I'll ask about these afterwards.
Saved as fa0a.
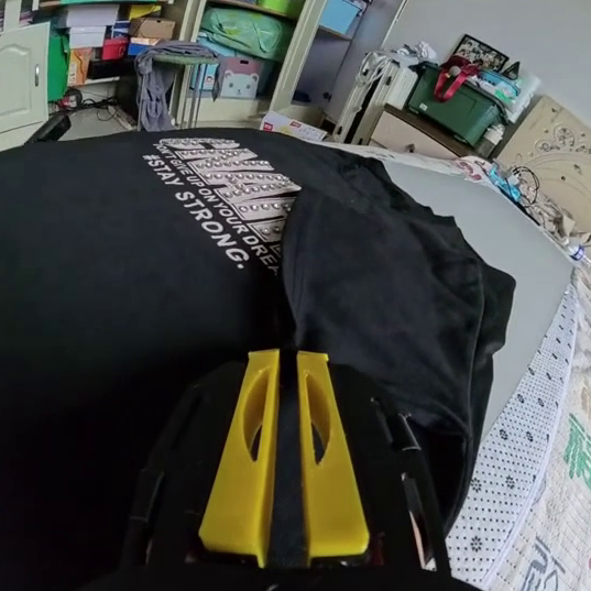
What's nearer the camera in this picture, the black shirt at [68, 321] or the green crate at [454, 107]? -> black shirt
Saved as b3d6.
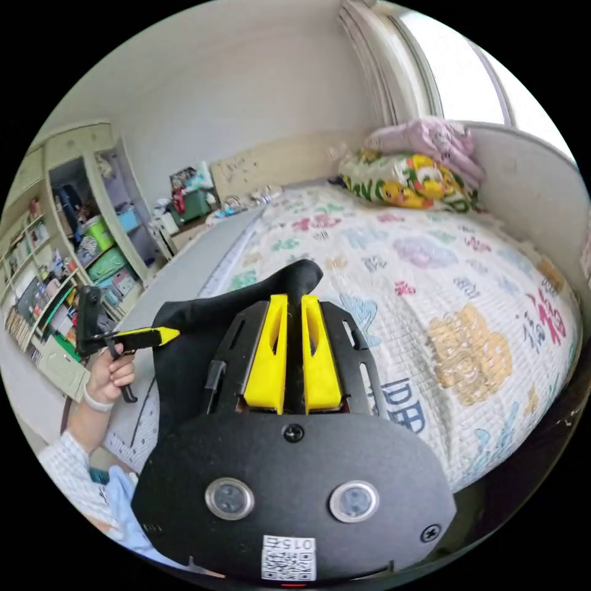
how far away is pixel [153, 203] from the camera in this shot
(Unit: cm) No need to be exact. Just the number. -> 183
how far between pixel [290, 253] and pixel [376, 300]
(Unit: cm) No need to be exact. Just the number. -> 34
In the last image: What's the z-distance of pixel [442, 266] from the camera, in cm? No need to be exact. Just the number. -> 37
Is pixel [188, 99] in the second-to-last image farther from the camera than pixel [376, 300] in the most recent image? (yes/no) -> yes
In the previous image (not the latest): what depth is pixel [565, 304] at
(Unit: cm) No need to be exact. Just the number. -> 54
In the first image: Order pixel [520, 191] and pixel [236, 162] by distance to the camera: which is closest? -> pixel [236, 162]
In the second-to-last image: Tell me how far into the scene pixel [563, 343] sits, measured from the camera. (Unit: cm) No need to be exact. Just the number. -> 40
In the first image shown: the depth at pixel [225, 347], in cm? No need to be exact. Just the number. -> 19
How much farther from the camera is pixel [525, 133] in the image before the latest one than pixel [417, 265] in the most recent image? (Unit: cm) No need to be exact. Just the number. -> 112
